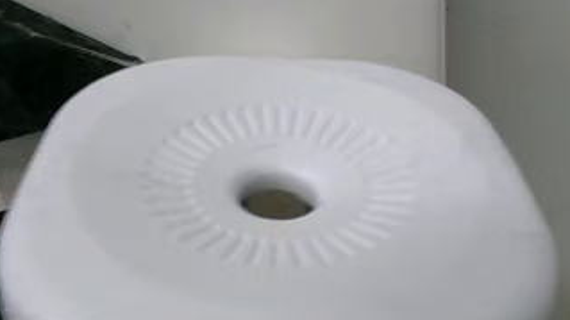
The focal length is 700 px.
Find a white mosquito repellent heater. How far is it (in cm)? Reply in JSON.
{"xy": [277, 281], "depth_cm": 6.3}
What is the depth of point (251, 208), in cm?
7.9
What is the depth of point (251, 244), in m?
0.067
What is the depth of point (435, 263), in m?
0.065
